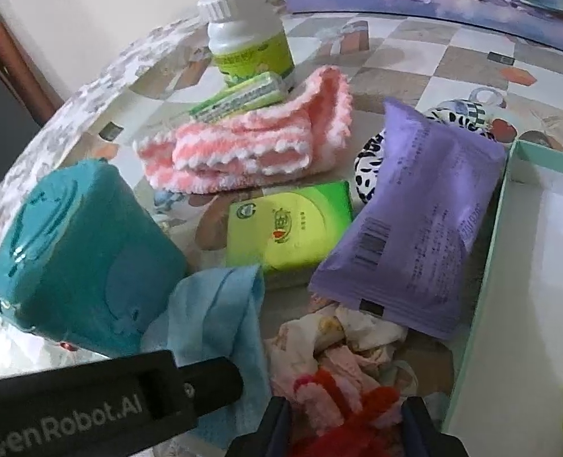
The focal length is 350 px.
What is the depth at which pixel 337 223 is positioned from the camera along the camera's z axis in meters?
0.160

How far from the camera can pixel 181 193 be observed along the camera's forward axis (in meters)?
0.246

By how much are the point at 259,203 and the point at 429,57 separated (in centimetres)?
22.2

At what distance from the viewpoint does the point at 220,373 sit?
0.117 metres

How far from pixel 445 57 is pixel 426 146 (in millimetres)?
200

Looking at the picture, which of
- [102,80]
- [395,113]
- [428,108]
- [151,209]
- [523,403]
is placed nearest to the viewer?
[523,403]

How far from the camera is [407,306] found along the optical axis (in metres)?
0.128

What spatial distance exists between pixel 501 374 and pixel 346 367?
0.223 feet

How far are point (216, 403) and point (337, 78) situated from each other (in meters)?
0.210

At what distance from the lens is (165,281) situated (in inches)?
7.02

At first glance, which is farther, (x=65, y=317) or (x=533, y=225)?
(x=533, y=225)

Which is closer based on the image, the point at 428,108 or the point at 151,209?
the point at 428,108

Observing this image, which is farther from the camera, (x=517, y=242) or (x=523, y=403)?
(x=517, y=242)

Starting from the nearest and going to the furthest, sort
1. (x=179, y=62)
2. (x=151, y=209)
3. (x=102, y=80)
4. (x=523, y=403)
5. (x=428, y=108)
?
1. (x=523, y=403)
2. (x=428, y=108)
3. (x=151, y=209)
4. (x=179, y=62)
5. (x=102, y=80)

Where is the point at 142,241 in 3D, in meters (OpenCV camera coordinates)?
(-0.067, 0.003, 0.161)

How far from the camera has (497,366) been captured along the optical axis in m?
0.117

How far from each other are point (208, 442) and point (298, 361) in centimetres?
4.9

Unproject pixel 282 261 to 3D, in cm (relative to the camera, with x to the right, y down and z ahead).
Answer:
(0.0, 1.5, 15.8)

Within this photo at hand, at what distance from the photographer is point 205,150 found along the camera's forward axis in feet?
0.671

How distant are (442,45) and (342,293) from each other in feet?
0.941

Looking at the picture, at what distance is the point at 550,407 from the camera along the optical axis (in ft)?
0.324

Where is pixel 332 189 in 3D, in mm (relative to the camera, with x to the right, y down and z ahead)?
(25, -20, 175)

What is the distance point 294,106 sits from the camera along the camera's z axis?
0.712 feet
